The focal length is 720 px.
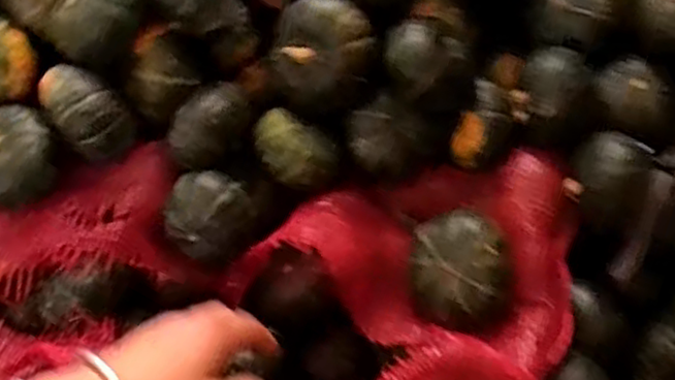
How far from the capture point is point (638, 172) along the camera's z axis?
2.093 ft

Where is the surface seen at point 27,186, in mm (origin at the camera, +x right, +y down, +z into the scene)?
(-288, -3, 665)

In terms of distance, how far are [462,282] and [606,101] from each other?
0.742 feet

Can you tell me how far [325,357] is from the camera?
84.2cm

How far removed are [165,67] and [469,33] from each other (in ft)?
1.00

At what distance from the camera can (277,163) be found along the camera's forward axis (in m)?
0.68

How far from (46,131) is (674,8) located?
582mm

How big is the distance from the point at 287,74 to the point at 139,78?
0.14 metres

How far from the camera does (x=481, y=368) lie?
1.978 ft

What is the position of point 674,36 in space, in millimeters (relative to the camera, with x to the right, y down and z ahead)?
(303, -138, 643)

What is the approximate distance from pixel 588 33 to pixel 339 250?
12.64 inches

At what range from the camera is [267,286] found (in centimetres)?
71.3

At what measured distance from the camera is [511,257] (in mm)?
647

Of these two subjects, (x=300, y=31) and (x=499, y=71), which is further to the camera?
(x=499, y=71)

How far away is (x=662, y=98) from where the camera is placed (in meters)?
0.66

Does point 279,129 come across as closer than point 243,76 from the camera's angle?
Yes

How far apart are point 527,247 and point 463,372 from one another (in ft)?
0.45

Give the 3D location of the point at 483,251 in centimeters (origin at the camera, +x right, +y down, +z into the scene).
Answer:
(13.1, 5.5, 64.1)

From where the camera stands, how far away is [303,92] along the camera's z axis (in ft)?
2.29

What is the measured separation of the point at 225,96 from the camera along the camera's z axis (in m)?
0.68
